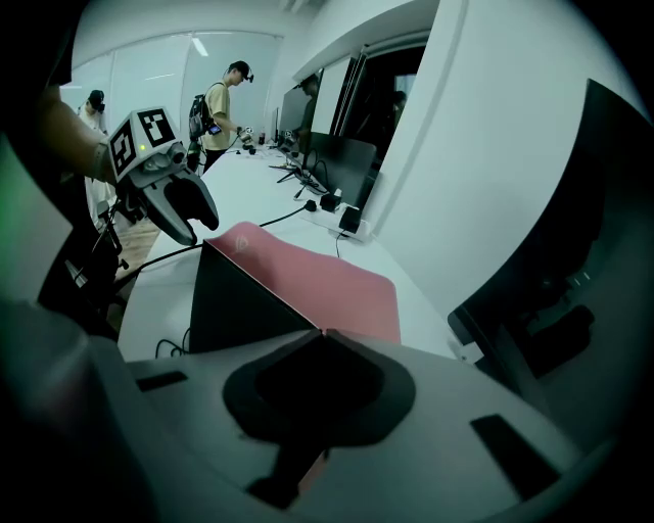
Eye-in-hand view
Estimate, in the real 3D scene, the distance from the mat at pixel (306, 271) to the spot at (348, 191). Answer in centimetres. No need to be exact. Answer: 38 cm
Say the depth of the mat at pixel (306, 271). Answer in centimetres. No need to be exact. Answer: 30 cm
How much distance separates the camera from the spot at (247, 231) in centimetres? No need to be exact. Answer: 33 cm
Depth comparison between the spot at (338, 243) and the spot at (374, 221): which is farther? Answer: The spot at (374, 221)
